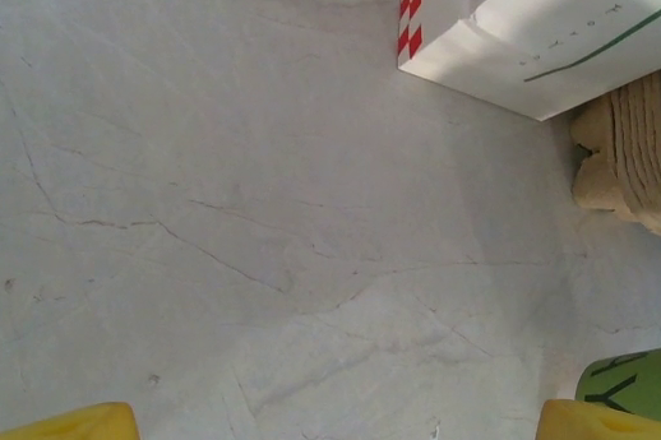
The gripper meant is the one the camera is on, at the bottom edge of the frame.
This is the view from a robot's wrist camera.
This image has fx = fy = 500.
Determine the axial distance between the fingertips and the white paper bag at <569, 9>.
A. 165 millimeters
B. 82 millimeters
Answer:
A
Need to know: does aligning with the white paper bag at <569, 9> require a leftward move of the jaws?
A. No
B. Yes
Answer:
A
